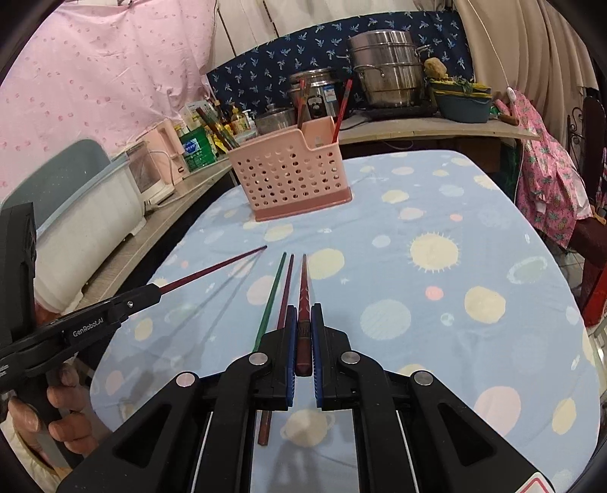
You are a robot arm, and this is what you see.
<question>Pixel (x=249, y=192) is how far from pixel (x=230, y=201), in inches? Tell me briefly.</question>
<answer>The segment joining pixel (x=230, y=201) and pixel (x=249, y=192) has a length of 7.8 inches.</answer>
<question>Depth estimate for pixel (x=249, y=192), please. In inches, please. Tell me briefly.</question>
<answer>From the viewpoint of this photo, pixel (x=249, y=192) is 16.0 inches away.</answer>
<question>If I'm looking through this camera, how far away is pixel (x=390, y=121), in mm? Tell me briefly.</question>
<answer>From where the picture was taken, pixel (x=390, y=121) is about 711 millimeters away.</answer>
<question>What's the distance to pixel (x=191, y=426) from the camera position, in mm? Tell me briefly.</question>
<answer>In this image, the depth of pixel (x=191, y=426) is roughly 47 millimeters.</answer>
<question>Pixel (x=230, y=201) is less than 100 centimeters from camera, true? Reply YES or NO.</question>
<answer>YES</answer>
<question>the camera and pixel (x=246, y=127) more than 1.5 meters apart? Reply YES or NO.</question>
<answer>NO</answer>
